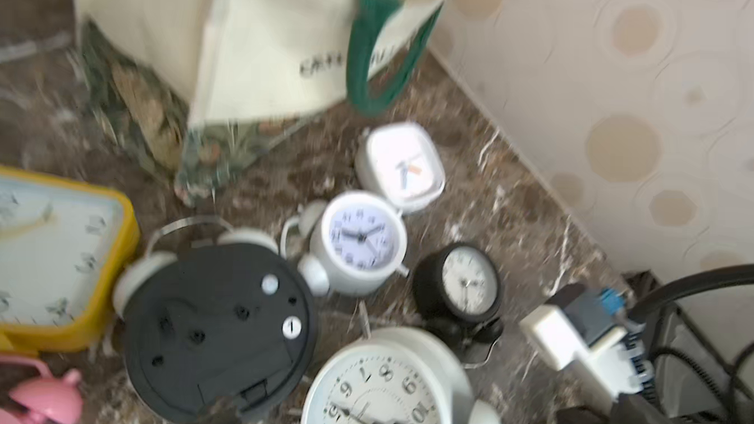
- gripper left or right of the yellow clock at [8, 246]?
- Right.
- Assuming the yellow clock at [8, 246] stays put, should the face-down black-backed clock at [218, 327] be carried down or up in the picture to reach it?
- Up.
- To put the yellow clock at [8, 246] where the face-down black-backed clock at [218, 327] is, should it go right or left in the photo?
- Right.
